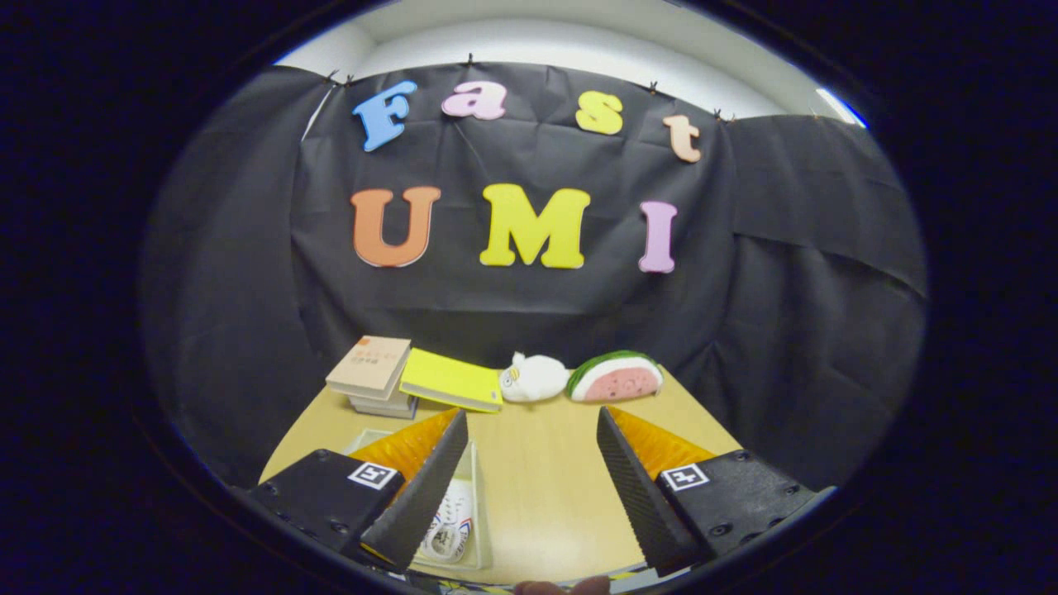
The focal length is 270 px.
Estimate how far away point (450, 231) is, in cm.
78.0
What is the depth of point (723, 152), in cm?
79.4
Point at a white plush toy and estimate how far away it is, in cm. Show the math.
Location: (533, 377)
Endpoints: (499, 378), (569, 378)
Apparent size = 569 − 499 = 70 px
Physical size ≈ 18.7 cm
Distance from the camera = focal length × physical size ÷ apparent size = 270 × 18.7 ÷ 70 = 72.1 cm
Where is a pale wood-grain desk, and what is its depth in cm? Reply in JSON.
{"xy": [537, 487], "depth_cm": 38.6}
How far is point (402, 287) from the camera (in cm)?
79.9
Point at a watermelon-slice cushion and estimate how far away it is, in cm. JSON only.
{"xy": [617, 377], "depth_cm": 66.7}
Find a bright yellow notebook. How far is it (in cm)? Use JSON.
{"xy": [450, 379], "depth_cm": 60.9}
